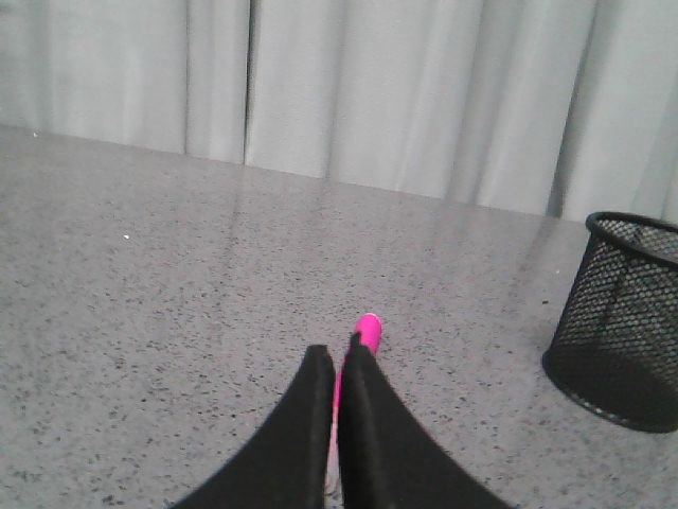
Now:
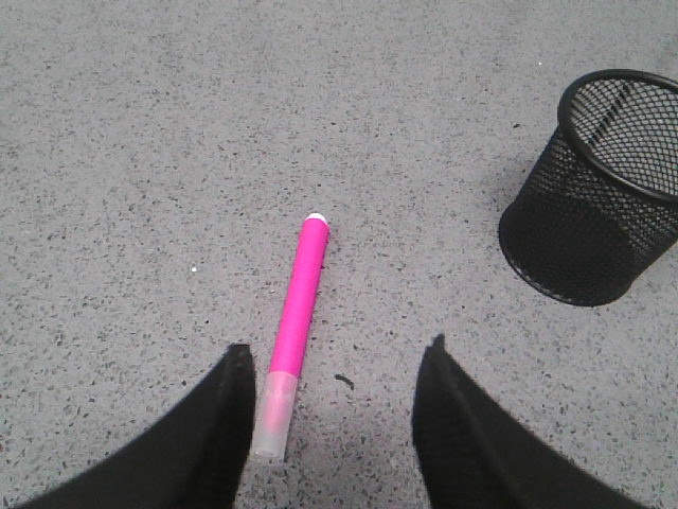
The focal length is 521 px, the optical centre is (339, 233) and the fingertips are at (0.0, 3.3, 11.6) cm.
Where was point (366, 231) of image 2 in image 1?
[415, 342]
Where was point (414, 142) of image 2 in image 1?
[455, 297]
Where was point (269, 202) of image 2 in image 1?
[326, 310]
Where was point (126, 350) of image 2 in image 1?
[181, 382]
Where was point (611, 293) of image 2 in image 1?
[664, 424]
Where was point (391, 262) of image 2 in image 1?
[440, 366]
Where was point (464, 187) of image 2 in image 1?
[504, 330]
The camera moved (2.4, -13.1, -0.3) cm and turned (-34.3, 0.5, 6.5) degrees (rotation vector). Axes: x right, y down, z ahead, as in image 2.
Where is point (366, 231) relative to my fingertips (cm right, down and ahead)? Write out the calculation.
Same point in image 1: (415, 342)
Lens distortion: small
With the camera's turn undone = (415, 342) rotated by (34.3, -0.5, -6.5) degrees = (409, 8)
Disparity in y = 8 - 231 = -223 px
Pixels from centre = 8 - 233 = -225 px
Depth = (focal length * move down - pixels from centre * move ahead) / disparity = (521 * (-13.1) - (-225) * (-0.3)) / (-223) = (-6825.1 - 67.5) / (-223) = -6892.6 / (-223) = 30.9 cm
Right of the camera = (x - centre x) * depth / focal length = (366 - 339) * 30.9 / 521 = 1.6 cm
Down from the camera = (y - centre y) * depth / focal length = (231 - 233) * 30.9 / 521 = -0.1 cm
From the fingertips = (right, down, depth) - fingertips = (1.6, -0.1, 30.9) - (0.0, 3.3, 11.6) = (1.6, -3.4, 19.3) cm
If I closed now, would that point be between the fingertips? no
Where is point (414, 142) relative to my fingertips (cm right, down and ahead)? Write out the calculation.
Same point in image 1: (455, 297)
Lens distortion: small
With the camera's turn undone = (455, 297) rotated by (34.3, -0.5, -6.5) degrees = (452, -51)
Disparity in y = -51 - 142 = -193 px
Pixels from centre = -51 - 233 = -284 px
Depth = (focal length * move down - pixels from centre * move ahead) / disparity = (521 * (-13.1) - (-284) * (-0.3)) / (-193) = (-6825.1 - 85.2) / (-193) = -6910.3 / (-193) = 35.8 cm
Right of the camera = (x - centre x) * depth / focal length = (414 - 339) * 35.8 / 521 = 5.2 cm
Down from the camera = (y - centre y) * depth / focal length = (142 - 233) * 35.8 / 521 = -6.3 cm
From the fingertips = (right, down, depth) - fingertips = (5.2, -6.3, 35.8) - (0.0, 3.3, 11.6) = (5.2, -9.6, 24.2) cm
If I closed now, would that point be between the fingertips? no
